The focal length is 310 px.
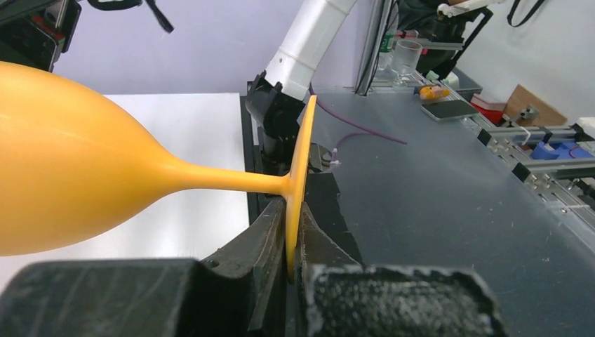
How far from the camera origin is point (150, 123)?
620 mm

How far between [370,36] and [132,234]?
638 millimetres

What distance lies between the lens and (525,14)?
2155 mm

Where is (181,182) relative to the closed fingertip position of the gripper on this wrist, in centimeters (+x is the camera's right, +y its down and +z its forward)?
(-4.5, -1.2, -2.4)

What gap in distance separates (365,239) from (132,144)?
1.258 ft

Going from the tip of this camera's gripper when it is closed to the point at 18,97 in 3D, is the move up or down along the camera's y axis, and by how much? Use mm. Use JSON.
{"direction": "up", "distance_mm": 41}

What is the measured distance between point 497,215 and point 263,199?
15.58 inches

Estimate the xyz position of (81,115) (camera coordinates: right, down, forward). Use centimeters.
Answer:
(-8.0, -2.0, 10.9)

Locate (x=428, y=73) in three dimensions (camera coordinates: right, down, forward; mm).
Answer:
(644, -501, 1539)

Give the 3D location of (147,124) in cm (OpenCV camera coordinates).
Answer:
(-31.4, -9.6, 61.6)

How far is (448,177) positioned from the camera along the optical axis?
22.78 inches

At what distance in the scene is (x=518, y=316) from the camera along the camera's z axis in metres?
0.381

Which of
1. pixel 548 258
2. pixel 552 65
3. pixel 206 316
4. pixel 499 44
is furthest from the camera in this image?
pixel 499 44

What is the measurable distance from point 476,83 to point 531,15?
61.9cm

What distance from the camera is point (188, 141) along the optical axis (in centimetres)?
58.9

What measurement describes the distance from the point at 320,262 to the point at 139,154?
0.278ft

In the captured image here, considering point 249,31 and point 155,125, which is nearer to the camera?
point 155,125

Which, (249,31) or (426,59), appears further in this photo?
(426,59)

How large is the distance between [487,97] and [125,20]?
2.745 meters

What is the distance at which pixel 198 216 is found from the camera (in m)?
0.455

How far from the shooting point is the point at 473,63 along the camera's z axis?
2662mm

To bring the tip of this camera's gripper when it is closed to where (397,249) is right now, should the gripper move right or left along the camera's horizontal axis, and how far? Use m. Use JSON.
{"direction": "right", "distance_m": 0.144}

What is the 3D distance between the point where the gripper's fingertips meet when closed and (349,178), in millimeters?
406

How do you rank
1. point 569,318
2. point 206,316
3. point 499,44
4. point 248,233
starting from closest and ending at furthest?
point 206,316 < point 248,233 < point 569,318 < point 499,44

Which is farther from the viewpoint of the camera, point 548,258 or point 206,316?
point 548,258

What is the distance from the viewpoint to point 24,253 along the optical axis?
115 mm

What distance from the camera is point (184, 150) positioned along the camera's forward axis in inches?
22.30
